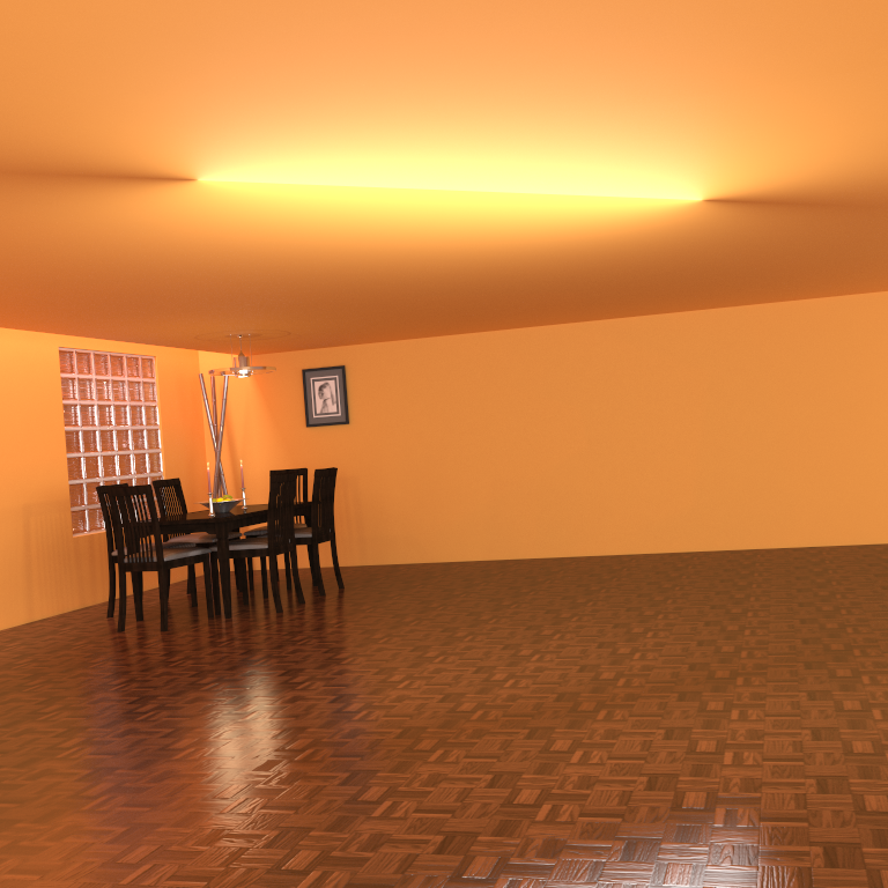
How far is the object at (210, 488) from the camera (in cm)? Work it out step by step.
Endpoints: (209, 462), (211, 515)
Real span ≈ 31.8 cm
Apparent span = √((211 - 209)² + (515 - 462)²) = 53 px
Focal length ≈ 1030 px
Distance = focal length × real span / apparent span = 1030 × 31.8 / 53 = 618.0 cm
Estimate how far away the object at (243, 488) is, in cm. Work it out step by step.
Endpoints: (240, 459), (245, 510)
Real span ≈ 33.5 cm
Apparent span = √((245 - 240)² + (510 - 459)²) = 51 px
Distance = focal length × real span / apparent span = 1030 × 33.5 / 51 = 676.6 cm
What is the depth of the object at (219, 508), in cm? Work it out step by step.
Endpoints: (189, 511), (246, 508)
Real span ≈ 36.1 cm
Apparent span = √((246 - 189)² + (511 - 508)²) = 57 px
Distance = focal length × real span / apparent span = 1030 × 36.1 / 57 = 652.3 cm
